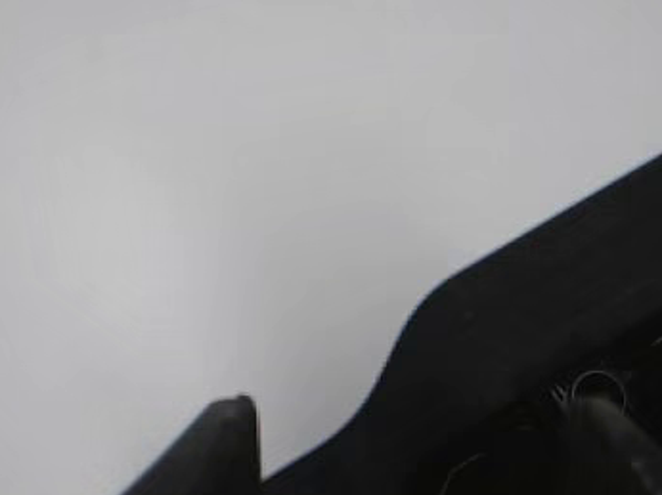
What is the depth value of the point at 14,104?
31.3 cm, roughly.
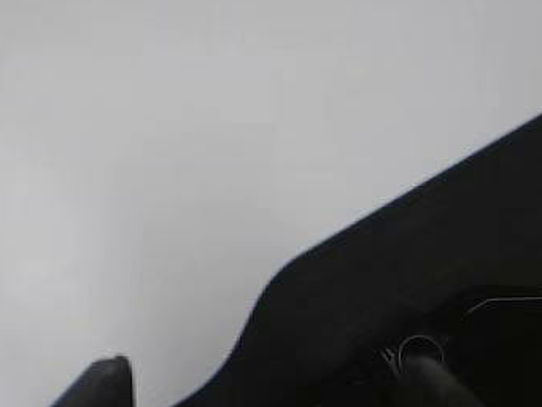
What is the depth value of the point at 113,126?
31.0 cm, roughly.
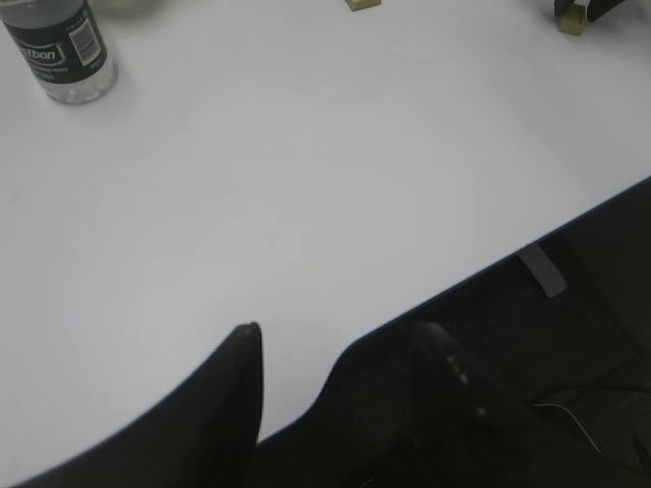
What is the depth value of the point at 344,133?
41.4 cm, roughly.
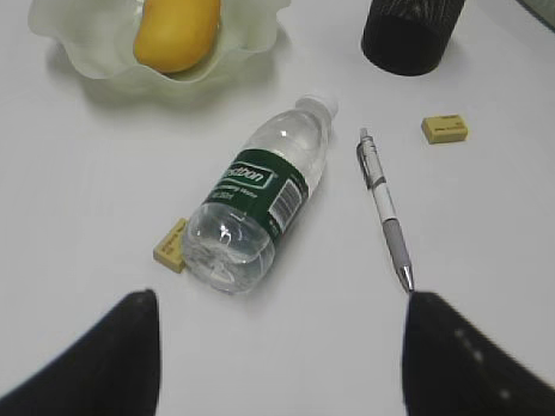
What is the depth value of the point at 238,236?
35.7 cm, roughly.
